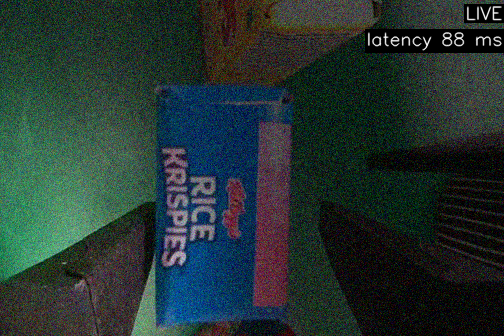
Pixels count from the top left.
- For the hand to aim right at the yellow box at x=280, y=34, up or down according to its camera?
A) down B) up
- B) up
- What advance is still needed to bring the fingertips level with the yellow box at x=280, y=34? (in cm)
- 1.0 centimeters
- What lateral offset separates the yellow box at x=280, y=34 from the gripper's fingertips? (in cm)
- right 1.0 centimeters
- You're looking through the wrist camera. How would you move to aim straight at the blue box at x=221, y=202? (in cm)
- left 0.9 centimeters, then up 1.4 centimeters
